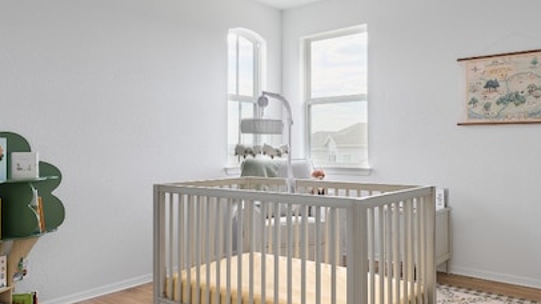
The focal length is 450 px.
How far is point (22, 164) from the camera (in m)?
2.668
